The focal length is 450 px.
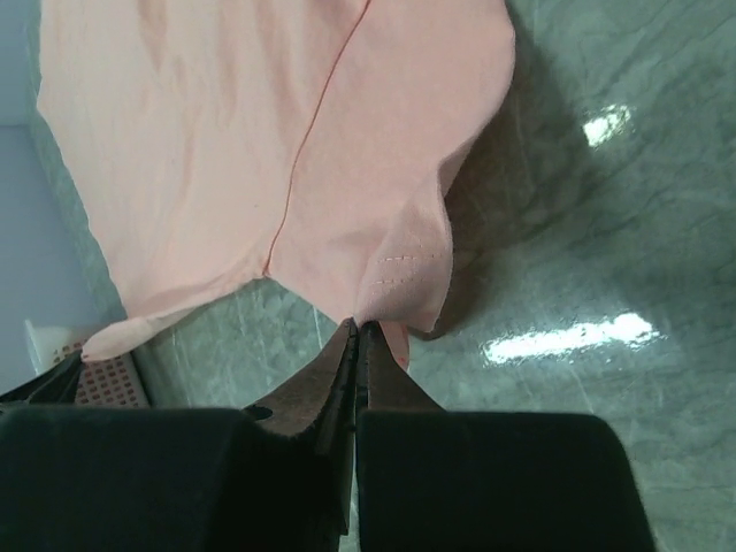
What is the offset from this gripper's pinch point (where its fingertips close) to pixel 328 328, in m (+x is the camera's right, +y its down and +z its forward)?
(-0.025, 0.015, 0.130)

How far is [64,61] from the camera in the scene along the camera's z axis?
1.737 ft

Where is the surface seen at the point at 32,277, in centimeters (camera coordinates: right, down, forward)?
(-59.3, 0.7, 77.0)

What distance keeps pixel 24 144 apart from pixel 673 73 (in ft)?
3.341

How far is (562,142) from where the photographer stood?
15.3 centimetres

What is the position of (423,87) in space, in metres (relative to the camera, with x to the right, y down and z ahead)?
(0.019, -0.077, 0.186)

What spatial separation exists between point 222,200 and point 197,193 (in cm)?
4.3

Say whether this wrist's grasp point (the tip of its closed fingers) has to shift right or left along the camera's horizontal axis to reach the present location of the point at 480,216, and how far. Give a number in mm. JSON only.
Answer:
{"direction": "right", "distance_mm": 47}

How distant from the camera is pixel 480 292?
19.3 cm

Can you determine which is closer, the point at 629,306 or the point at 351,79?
the point at 629,306

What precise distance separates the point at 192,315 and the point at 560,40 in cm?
39.7

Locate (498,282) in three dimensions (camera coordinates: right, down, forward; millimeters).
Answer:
(50, 3, 185)

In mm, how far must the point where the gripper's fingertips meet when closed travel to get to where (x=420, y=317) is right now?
35

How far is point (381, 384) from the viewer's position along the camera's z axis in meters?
0.090

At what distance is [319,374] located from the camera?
0.097m

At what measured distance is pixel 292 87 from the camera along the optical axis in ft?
0.809

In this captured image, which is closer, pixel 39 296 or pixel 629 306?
pixel 629 306

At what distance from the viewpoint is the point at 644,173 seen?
0.452 ft

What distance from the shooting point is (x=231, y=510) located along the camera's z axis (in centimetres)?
3.3

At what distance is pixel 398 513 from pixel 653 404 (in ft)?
0.516

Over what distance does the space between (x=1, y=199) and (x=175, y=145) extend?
627mm

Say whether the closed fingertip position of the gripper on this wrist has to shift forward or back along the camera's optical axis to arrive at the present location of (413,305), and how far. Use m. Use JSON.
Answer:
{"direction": "forward", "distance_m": 0.019}

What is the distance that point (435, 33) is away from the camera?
0.177m

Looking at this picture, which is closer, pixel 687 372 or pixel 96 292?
pixel 687 372

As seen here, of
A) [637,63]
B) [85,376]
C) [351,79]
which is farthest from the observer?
[85,376]

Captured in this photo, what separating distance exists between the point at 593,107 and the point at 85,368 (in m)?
0.652

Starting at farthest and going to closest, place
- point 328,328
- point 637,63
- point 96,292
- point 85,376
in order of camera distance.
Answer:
1. point 96,292
2. point 85,376
3. point 328,328
4. point 637,63
